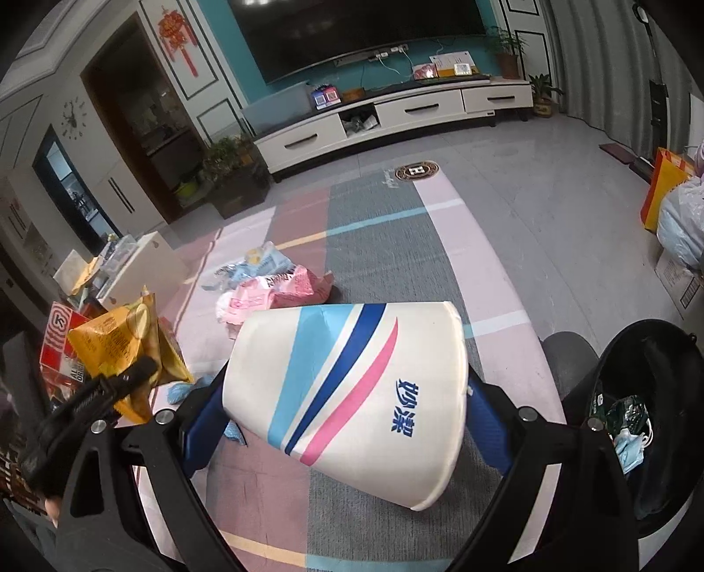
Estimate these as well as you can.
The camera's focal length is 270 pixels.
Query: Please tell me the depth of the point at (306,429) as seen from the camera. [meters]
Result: 0.08 meters
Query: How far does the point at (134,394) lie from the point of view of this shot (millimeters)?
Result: 167 millimeters
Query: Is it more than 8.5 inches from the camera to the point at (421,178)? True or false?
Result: true
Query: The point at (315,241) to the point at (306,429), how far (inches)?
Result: 14 inches
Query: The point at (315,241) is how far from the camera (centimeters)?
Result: 41 centimeters
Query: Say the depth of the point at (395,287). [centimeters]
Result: 30 centimeters
